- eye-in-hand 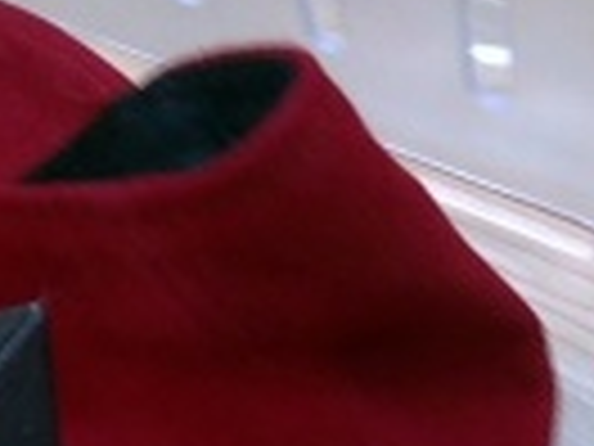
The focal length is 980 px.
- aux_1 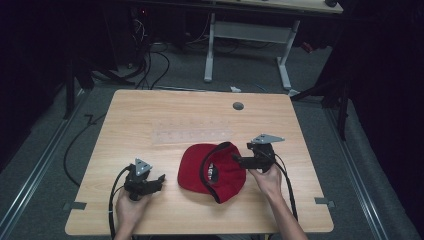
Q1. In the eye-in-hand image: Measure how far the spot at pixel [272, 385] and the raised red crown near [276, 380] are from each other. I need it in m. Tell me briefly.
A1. roughly 0.001 m

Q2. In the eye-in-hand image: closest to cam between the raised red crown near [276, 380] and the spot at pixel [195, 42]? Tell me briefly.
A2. It's the raised red crown near [276, 380].

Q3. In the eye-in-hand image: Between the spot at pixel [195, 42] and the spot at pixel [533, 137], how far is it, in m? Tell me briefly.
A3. Just about 0.091 m.

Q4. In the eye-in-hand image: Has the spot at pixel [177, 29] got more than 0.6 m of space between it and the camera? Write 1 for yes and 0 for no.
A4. 0

